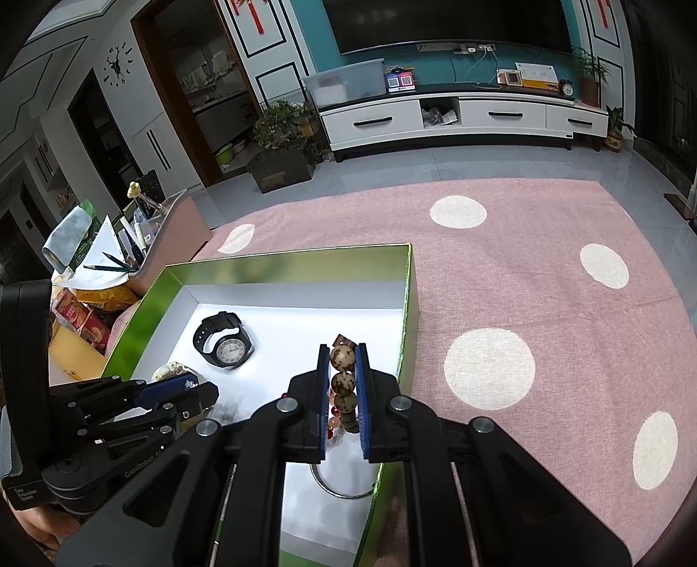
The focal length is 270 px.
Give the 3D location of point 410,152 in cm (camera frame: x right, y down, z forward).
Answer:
(40.9, -81.8, 150.7)

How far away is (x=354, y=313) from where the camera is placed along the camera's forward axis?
0.784ft

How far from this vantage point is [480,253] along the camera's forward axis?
0.812ft

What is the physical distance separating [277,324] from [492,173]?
1.371 meters

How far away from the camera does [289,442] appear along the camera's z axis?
2.53 inches

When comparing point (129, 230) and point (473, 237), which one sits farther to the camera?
point (129, 230)

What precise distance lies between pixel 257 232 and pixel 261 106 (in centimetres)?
184.4

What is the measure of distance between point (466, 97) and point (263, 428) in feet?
5.658

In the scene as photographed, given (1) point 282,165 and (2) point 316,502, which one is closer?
(2) point 316,502

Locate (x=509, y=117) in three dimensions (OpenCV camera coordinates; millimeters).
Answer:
(994, -999, 1162)

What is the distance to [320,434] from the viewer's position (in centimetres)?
6.8

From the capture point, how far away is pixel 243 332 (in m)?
0.231

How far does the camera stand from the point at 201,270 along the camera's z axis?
0.830 feet

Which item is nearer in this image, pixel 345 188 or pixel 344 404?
pixel 344 404

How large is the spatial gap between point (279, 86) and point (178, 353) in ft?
6.452

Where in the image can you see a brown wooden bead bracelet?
[342, 371]

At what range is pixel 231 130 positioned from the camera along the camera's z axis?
2.749 metres

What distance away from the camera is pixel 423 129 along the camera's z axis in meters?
1.374
